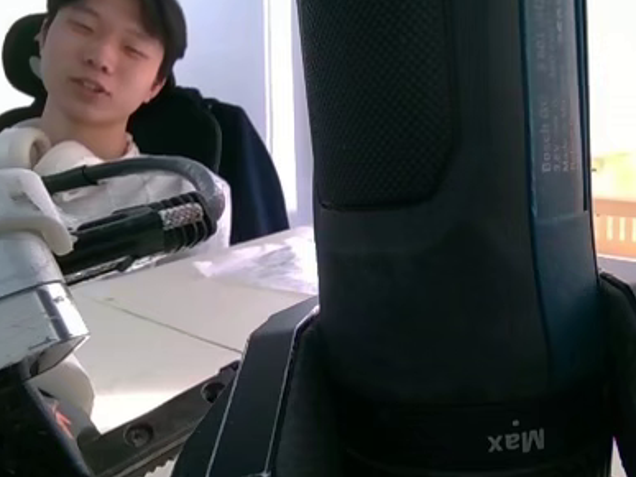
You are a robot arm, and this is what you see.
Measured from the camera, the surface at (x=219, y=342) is four hundred eighty-one millimetres away.
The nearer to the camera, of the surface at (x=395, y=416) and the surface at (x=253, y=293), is the surface at (x=395, y=416).
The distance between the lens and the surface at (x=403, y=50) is sixty-seven millimetres.
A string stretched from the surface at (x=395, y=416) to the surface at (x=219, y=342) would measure four hundred sixteen millimetres.
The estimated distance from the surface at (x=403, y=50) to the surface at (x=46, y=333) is sixty-six millimetres.
